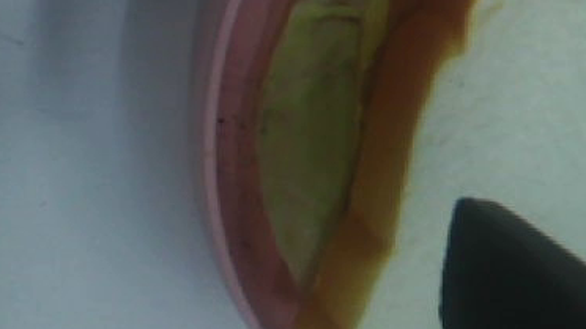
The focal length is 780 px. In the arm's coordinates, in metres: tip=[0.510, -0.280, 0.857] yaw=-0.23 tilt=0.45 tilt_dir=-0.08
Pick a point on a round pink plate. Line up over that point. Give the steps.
Round pink plate: at (235, 68)
Going straight down, the gripper lands at: (41, 70)
Offset right in the picture ≈ 0.054 m
Offset up in the picture ≈ -0.005 m
Picture right, in the arm's axes = (cos(yaw), sin(yaw)) = (cos(-0.23), sin(-0.23)) = (0.974, -0.228)
Picture up, in the arm's axes = (-sin(yaw), cos(yaw)) = (0.228, 0.974)
Move = offset right × picture right + offset up × picture up = 0.054 × (0.974, -0.228) + (-0.005) × (0.228, 0.974) = (0.051, -0.017) m
New position = tip + move = (0.510, -0.280) + (0.051, -0.017) = (0.561, -0.297) m
Length of the move = √(0.051² + (-0.017)²) = 0.054 m
Lined up before moving (within 0.02 m)? 0.054 ≥ 0.02, so no
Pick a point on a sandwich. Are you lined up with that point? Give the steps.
Sandwich: at (463, 134)
Going straight down, the gripper lands at: (41, 70)
Offset right in the picture ≈ 0.097 m
Offset up in the picture ≈ -0.015 m
Picture right, in the arm's axes = (cos(yaw), sin(yaw)) = (cos(-0.23), sin(-0.23)) = (0.974, -0.228)
Picture up, in the arm's axes = (-sin(yaw), cos(yaw)) = (0.228, 0.974)
Move = offset right × picture right + offset up × picture up = 0.097 × (0.974, -0.228) + (-0.015) × (0.228, 0.974) = (0.091, -0.037) m
New position = tip + move = (0.510, -0.280) + (0.091, -0.037) = (0.601, -0.317) m
Length of the move = √(0.091² + (-0.037)²) = 0.098 m
Lined up (within 0.02 m)? 0.098 ≥ 0.02, so no
